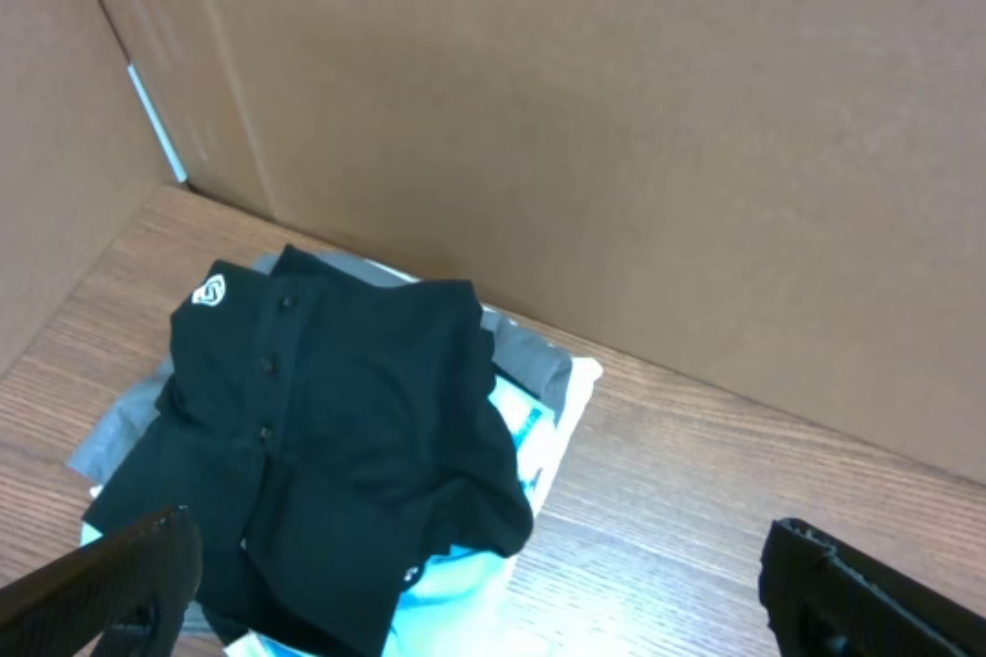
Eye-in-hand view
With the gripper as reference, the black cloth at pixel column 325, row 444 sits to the left.
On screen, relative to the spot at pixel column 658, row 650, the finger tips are higher.
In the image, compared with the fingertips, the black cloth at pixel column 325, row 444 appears higher.
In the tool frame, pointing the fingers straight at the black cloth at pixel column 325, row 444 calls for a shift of 8.9 cm to the left and 13.2 cm down.
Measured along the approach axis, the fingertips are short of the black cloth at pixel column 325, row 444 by 20.0 cm.
